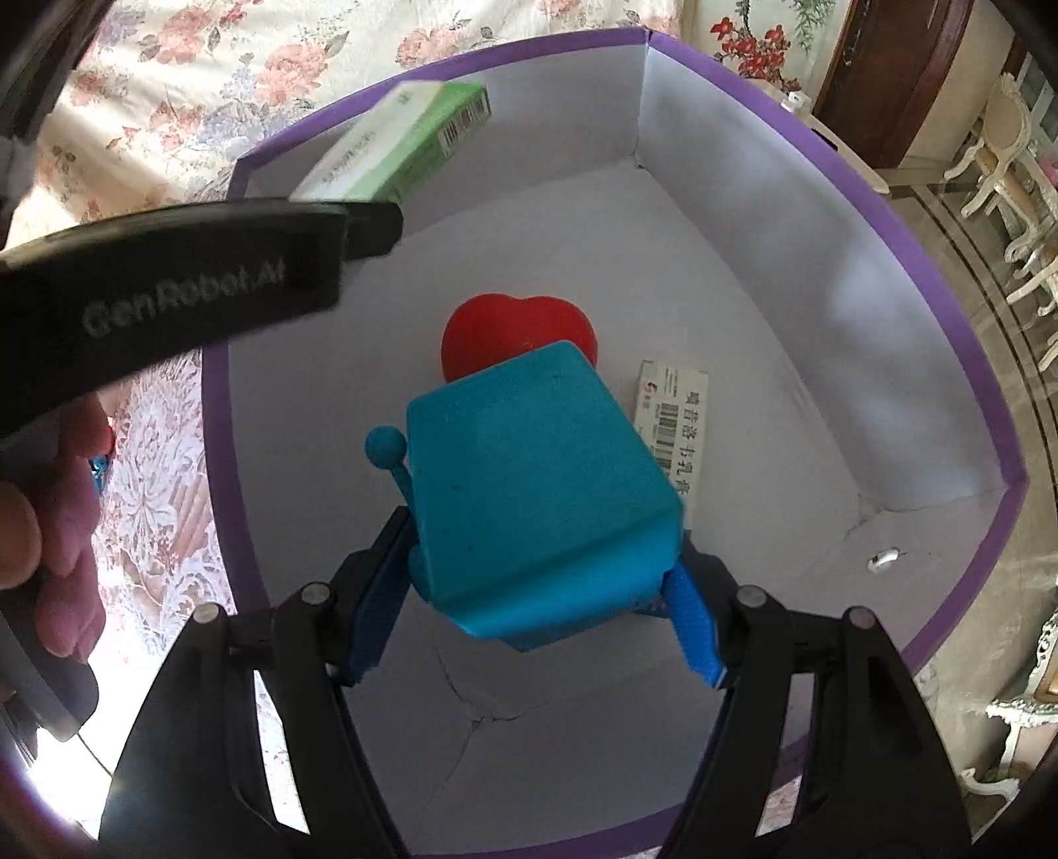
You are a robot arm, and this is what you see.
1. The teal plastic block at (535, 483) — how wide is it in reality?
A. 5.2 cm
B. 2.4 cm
A.
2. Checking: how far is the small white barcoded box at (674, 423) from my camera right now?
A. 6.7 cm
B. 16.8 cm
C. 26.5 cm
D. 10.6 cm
B.
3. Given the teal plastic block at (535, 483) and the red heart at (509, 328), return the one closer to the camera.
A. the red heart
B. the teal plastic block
B.
